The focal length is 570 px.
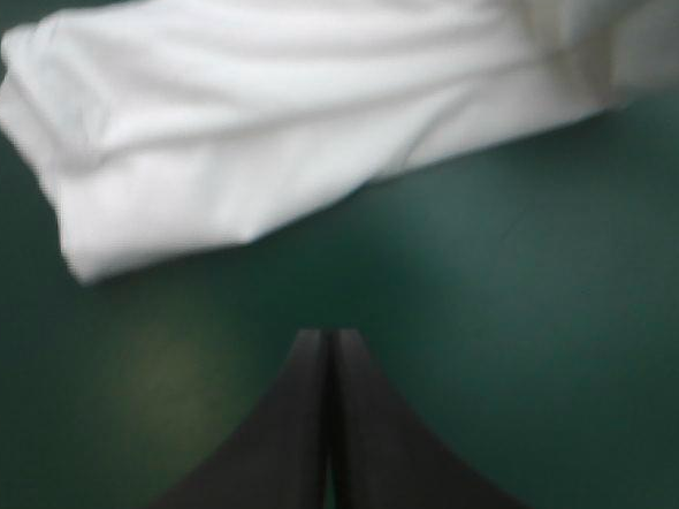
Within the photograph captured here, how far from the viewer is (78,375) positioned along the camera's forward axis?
1.007ft

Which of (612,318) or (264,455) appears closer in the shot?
(264,455)

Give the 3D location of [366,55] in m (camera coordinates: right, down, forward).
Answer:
(0.014, -0.101, 0.283)

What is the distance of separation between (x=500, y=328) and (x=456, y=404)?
1.73 inches

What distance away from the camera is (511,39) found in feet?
0.910

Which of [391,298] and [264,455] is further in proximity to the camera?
[391,298]

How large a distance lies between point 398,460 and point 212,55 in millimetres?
258

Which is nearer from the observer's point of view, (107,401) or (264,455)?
(264,455)

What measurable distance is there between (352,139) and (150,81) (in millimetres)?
113

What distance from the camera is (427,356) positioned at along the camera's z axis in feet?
0.956

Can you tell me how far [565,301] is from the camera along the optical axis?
28.5 centimetres

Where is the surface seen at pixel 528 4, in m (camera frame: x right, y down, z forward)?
(0.092, -0.122, 0.275)

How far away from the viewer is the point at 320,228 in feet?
0.956

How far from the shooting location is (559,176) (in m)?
0.281

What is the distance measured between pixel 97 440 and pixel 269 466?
27.5 centimetres

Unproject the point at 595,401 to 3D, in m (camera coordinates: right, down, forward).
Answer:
(0.124, 0.071, 0.286)

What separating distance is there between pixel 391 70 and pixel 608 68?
101 mm

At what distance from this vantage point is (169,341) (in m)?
0.301

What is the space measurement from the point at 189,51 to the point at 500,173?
171 mm

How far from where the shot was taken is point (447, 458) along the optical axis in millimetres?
74

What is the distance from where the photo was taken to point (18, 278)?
306 millimetres
